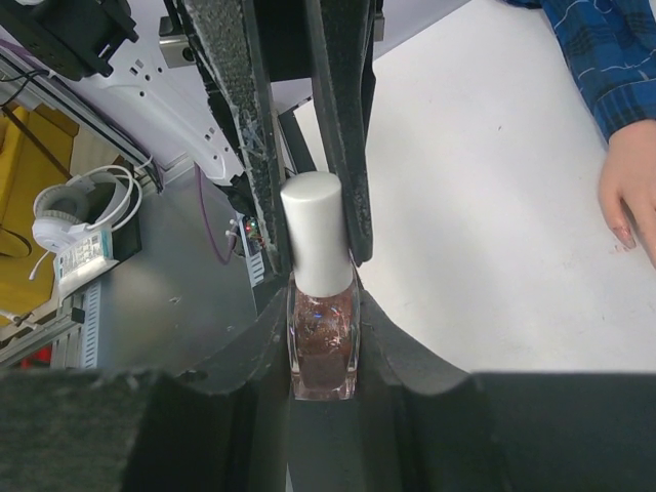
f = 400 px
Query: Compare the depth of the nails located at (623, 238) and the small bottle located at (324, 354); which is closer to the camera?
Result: The small bottle.
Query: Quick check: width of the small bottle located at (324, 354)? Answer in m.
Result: Somewhere near 0.019 m.
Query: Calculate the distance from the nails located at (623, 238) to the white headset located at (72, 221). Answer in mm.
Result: ~919 mm
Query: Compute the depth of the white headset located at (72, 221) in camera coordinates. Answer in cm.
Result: 80.3 cm or so.
